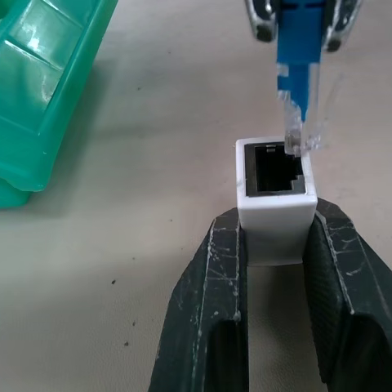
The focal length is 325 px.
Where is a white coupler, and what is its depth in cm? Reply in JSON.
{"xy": [273, 201], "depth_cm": 7.5}
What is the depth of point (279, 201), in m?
0.075
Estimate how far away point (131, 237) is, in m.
0.110
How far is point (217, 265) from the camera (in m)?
0.066
